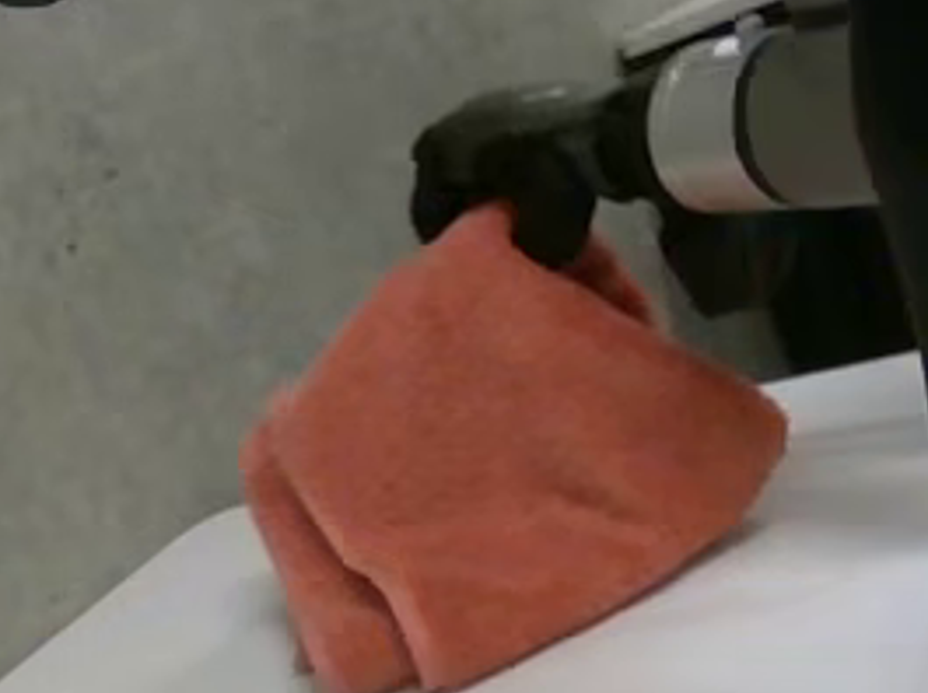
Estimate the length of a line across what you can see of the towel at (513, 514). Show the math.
Physical span: about 15.6 cm
Edges: (336, 338), (609, 610)
Apparent span = sqrt((609 - 336)^2 + (610 - 338)^2) = 385 px
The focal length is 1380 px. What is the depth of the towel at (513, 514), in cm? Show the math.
Distance from the camera = focal length * physical span / apparent span = 1380 * 15.6 / 385 = 55.9 cm
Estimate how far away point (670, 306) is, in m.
1.69
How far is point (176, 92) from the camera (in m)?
1.04
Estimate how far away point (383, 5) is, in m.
1.28
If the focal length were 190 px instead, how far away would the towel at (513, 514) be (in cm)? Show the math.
Distance from the camera = focal length * physical span / apparent span = 190 * 15.6 / 385 = 7.7 cm
